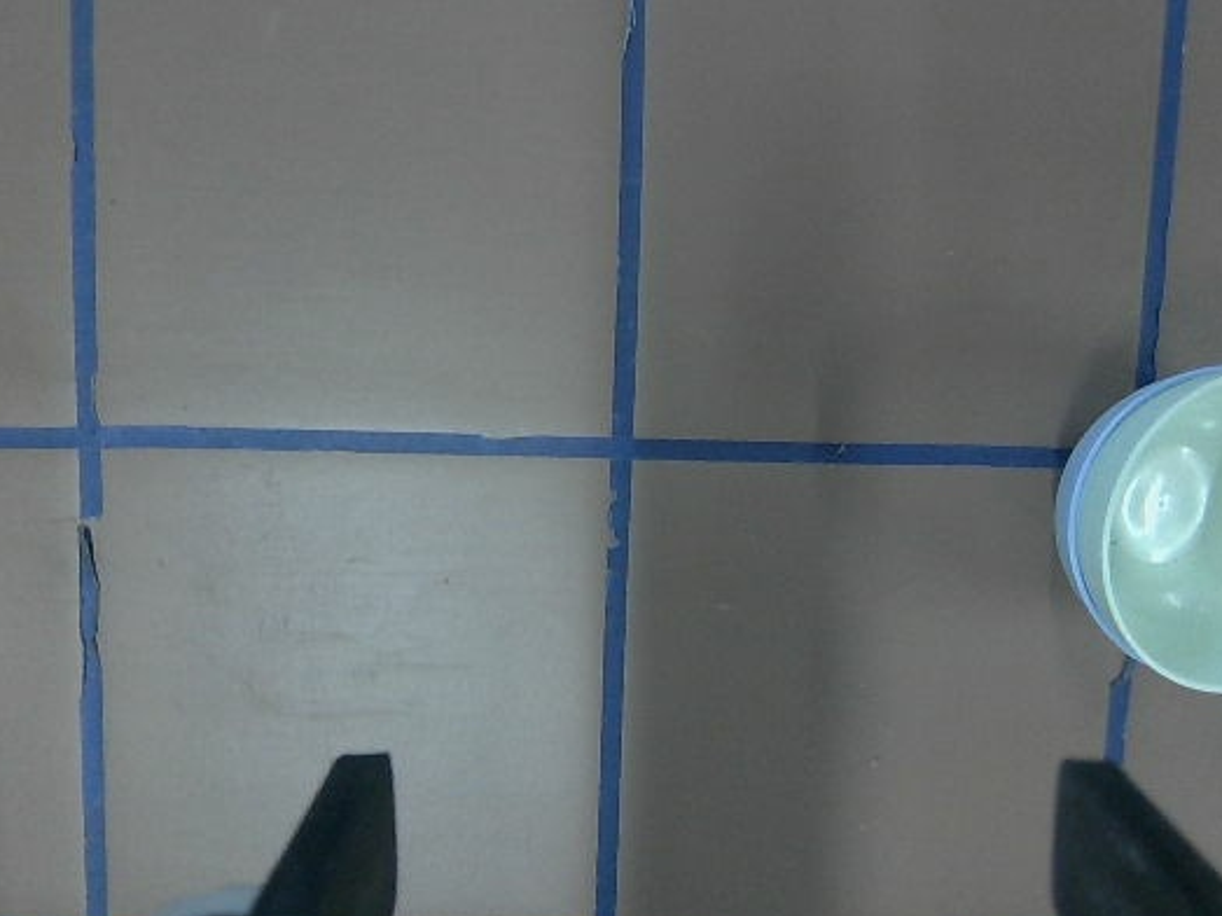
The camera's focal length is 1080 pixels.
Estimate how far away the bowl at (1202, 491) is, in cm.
44.5
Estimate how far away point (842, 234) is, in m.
0.49
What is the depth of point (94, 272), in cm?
48.2
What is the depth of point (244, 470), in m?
0.49
